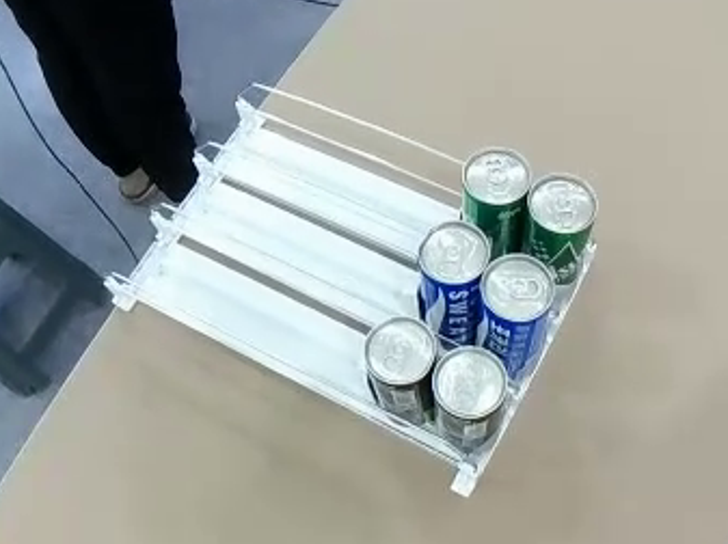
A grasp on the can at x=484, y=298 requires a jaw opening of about 4.4 centimetres.
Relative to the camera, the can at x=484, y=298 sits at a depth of 52.2 centimetres.
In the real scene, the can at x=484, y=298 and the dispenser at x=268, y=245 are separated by 26.6 centimetres, point to point.
